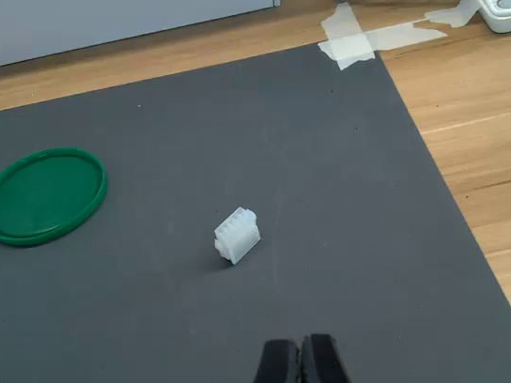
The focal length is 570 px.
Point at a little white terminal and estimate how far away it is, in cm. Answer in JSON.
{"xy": [237, 234], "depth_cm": 32.9}
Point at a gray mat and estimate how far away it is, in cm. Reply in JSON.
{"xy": [254, 310], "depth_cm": 31.8}
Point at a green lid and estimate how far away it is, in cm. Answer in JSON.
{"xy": [42, 195], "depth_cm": 39.7}
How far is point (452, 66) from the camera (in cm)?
43.6
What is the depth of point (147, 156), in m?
0.415
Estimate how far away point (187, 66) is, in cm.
48.4
